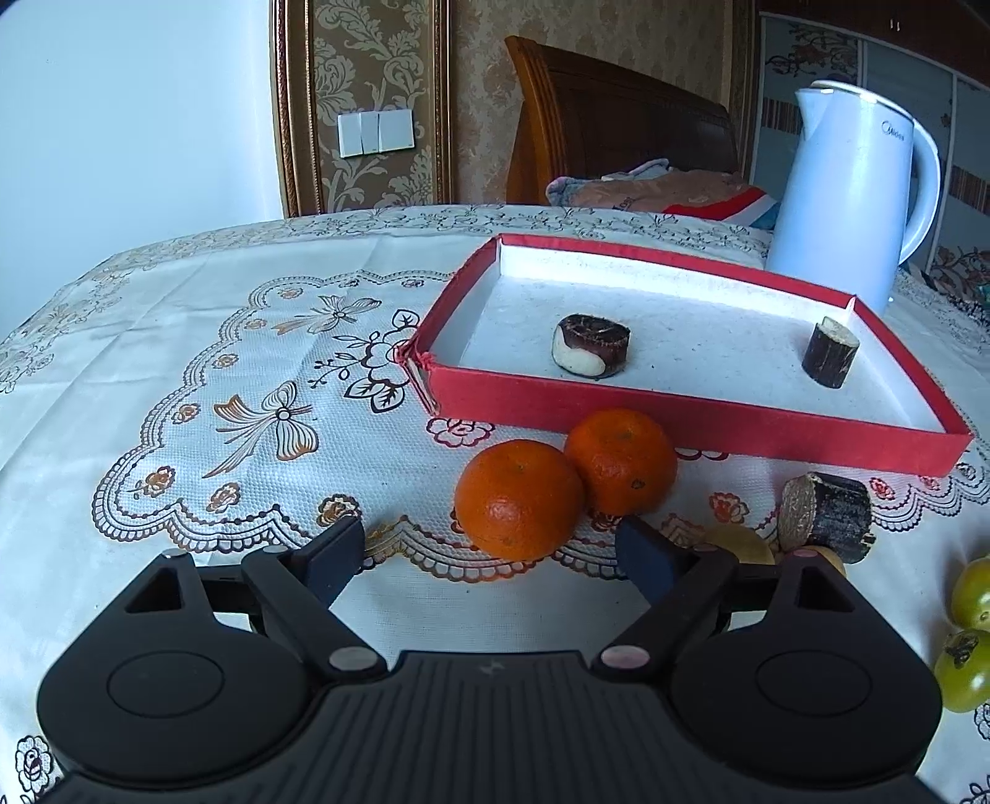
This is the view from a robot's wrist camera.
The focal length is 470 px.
Does the orange at 517,495 have a width larger than 6 centimetres?
A: No
B: Yes
A: No
Which sits further from the lens, the patterned cloth or the tan round fruit at 740,540?
A: the tan round fruit
B: the patterned cloth
B: the patterned cloth
Range to the orange at 517,495?
A: 8.0 centimetres
B: 14.2 centimetres
B: 14.2 centimetres
